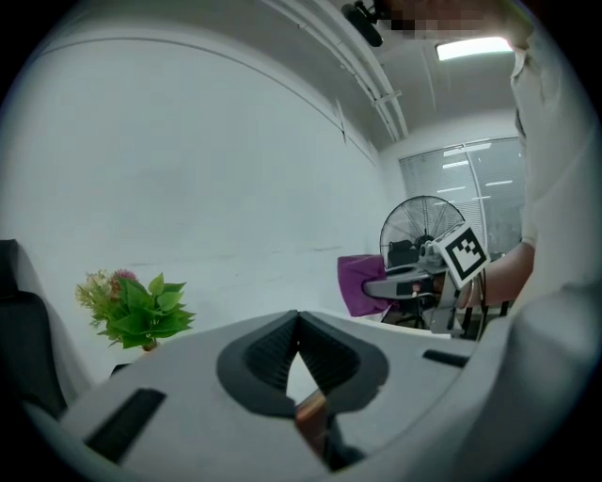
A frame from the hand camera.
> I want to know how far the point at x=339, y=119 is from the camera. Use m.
1.188 metres
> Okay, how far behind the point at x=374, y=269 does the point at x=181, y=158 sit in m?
0.125 metres
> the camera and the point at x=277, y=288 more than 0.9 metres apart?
no
